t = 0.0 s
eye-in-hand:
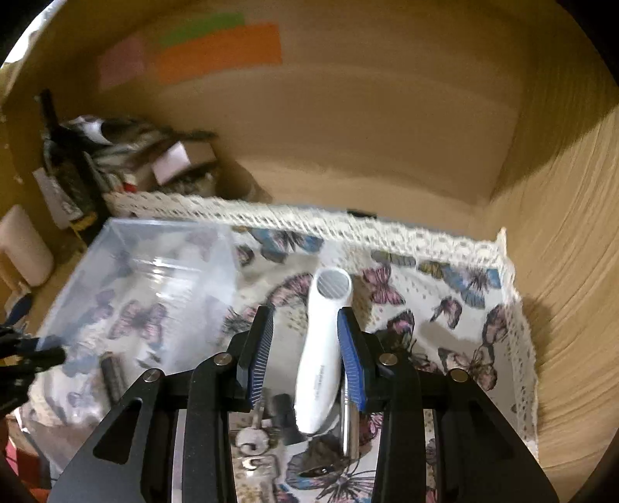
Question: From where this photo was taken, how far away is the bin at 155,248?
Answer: About 0.234 m

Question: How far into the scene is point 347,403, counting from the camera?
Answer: About 0.157 m

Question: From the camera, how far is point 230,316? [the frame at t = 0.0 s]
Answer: About 0.219 m

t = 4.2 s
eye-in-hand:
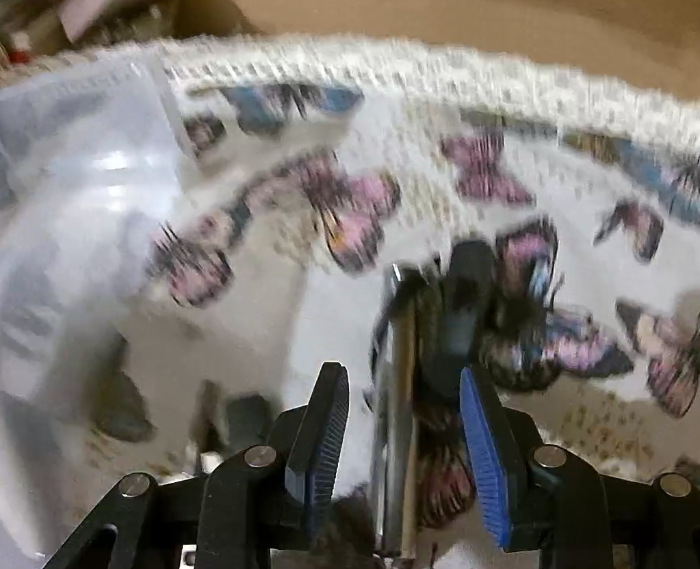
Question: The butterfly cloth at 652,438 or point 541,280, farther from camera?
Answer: Point 541,280

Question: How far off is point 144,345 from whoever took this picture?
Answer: About 0.160 m

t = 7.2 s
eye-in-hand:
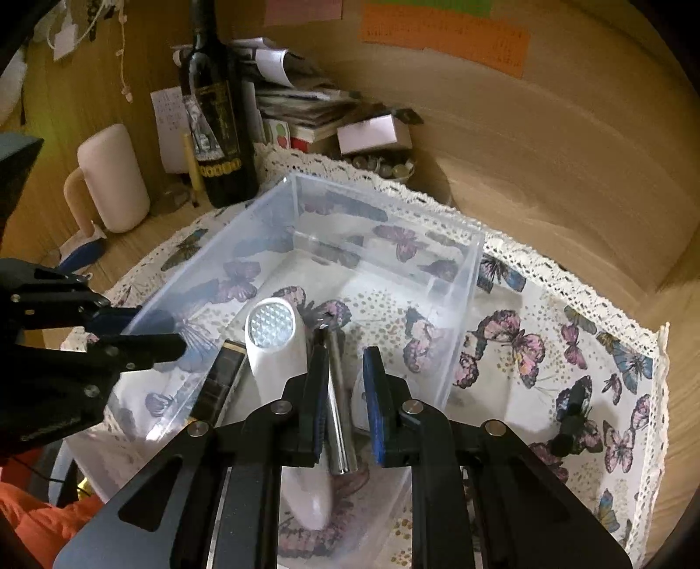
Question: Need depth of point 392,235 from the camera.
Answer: About 0.210 m

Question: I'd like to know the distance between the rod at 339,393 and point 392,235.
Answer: About 0.126 m

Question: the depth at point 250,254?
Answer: About 0.202 m

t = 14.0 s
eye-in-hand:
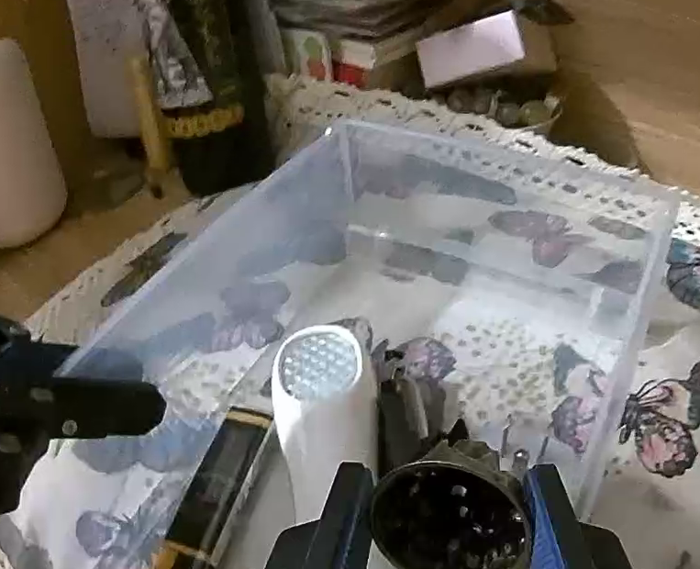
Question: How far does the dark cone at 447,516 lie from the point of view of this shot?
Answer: About 0.106 m

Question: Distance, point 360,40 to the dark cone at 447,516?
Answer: About 0.315 m

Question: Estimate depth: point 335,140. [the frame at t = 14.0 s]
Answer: About 0.265 m

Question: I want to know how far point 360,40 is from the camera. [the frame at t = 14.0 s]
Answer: About 0.345 m

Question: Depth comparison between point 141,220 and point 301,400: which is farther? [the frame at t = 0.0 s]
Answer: Point 141,220

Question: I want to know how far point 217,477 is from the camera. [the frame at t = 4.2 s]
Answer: About 0.070 m

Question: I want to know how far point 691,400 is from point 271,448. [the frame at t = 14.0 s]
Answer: About 0.179 m

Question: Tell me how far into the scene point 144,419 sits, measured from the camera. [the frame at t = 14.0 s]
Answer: About 0.173 m

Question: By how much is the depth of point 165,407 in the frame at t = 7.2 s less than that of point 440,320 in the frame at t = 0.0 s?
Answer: 0.058 m

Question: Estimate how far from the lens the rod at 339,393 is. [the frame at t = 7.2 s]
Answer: About 0.164 m

